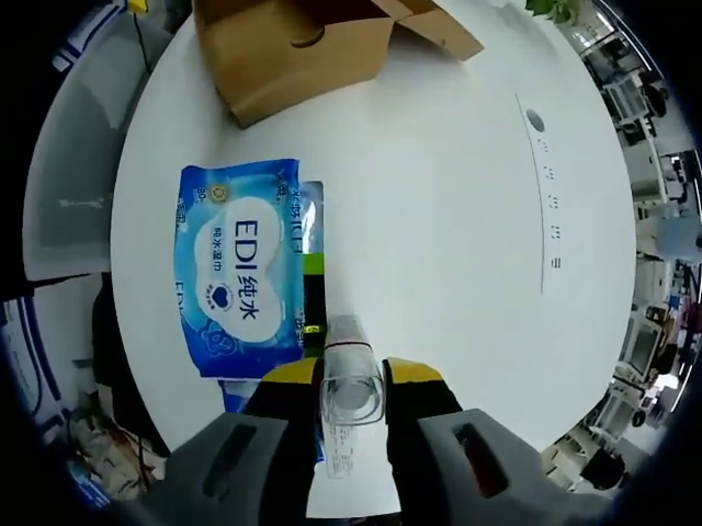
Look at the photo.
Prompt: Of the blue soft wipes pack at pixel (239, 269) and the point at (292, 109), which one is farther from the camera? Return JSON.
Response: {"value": "point at (292, 109)"}

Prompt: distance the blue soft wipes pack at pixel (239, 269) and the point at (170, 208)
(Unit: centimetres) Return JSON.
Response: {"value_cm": 12.8}

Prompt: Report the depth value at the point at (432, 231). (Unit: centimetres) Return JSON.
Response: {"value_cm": 20.9}

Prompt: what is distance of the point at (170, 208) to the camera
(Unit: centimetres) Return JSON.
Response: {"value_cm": 18.6}

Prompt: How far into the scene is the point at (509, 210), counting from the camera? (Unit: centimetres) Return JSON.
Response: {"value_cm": 21.5}

